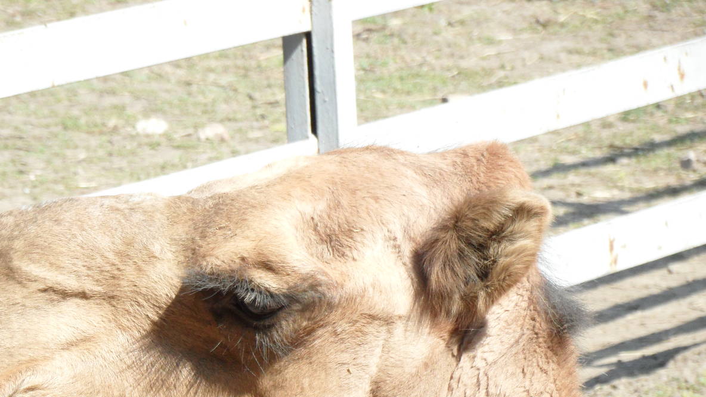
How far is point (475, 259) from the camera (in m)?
5.670
